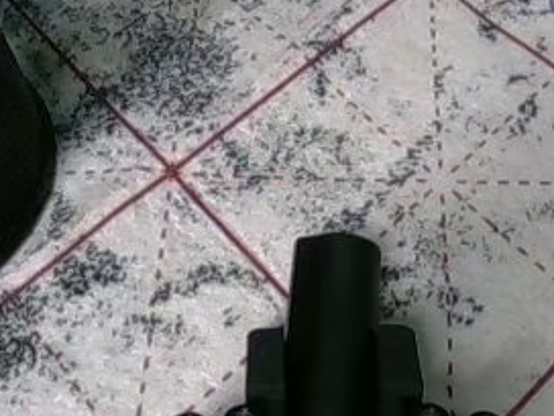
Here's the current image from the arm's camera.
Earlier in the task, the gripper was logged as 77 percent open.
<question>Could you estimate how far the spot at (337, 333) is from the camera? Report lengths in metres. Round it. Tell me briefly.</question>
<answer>Around 0.16 m.</answer>
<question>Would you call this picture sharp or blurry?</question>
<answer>Blurry</answer>
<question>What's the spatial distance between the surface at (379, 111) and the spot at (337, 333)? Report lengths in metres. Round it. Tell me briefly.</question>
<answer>Roughly 0.08 m.</answer>
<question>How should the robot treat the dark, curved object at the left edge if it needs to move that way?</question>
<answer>It should approach slowly and get a fuller view first, since only part of the object is visible.</answer>
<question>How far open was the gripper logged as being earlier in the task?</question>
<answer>It was logged as 77 percent open.</answer>
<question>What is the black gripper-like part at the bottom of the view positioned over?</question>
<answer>It is over a pale surface with dark speckles and reddish solid and dashed lines.</answer>
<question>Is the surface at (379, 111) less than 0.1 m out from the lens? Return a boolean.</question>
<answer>False</answer>
